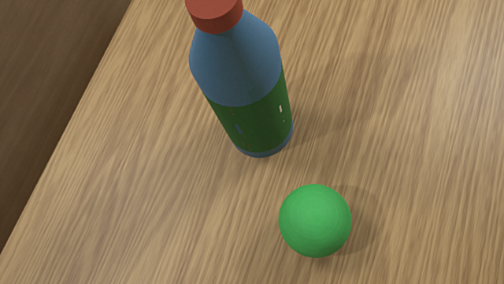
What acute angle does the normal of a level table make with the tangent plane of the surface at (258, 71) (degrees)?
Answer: 26°
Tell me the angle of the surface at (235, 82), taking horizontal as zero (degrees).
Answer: 64°
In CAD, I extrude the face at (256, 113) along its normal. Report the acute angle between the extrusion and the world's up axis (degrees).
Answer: 90°
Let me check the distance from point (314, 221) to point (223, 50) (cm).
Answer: 13.7 cm
